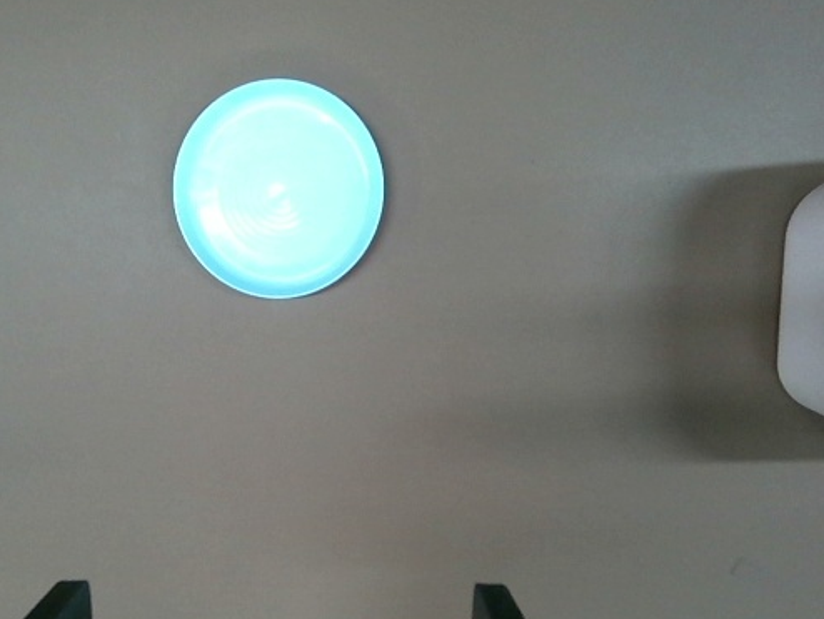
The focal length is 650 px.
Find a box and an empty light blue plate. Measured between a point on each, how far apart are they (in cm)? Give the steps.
Box: pixel (818, 302), depth: about 48.1 cm
Empty light blue plate: pixel (279, 187), depth: about 57.3 cm
Difference across the image: about 42.5 cm
Depth difference = 57.3 - 48.1 = 9.2 cm
Total distance = sqrt(difference across the image^2 + depth difference^2) = sqrt(42.5^2 + 9.2^2) = 43.5 cm
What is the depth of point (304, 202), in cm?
57.3
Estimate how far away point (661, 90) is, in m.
0.536
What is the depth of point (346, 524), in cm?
62.9
